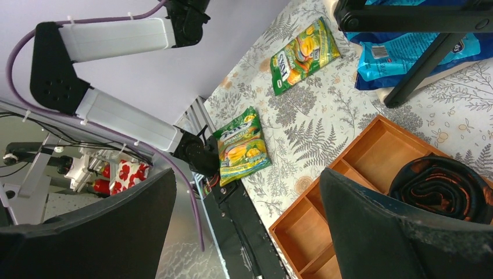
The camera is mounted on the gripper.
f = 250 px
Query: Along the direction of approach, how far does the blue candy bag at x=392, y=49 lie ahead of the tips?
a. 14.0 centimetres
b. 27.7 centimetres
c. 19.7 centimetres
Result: b
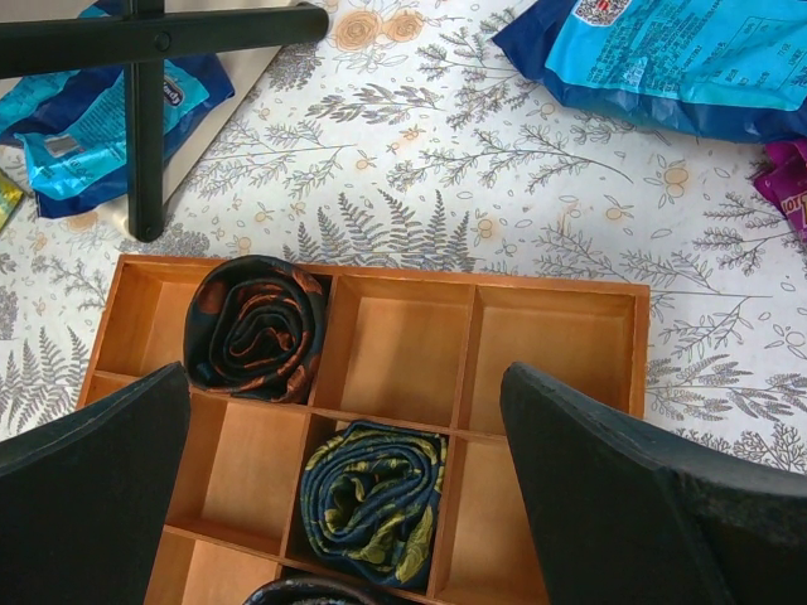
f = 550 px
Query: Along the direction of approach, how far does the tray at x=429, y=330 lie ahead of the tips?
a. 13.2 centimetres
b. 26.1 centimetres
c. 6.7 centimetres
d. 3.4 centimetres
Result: a
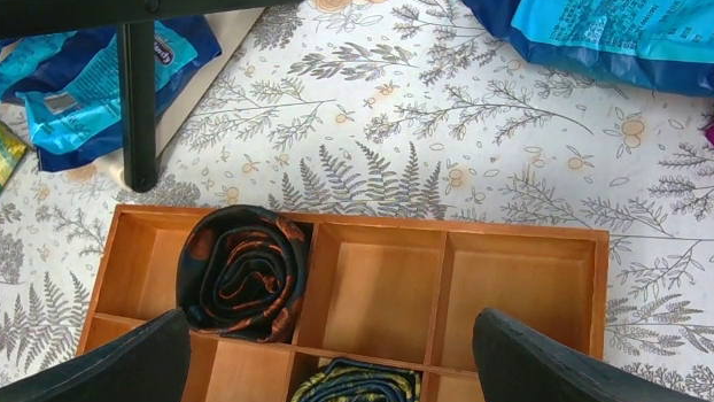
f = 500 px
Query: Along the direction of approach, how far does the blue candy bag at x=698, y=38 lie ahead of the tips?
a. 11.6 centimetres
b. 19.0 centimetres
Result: b
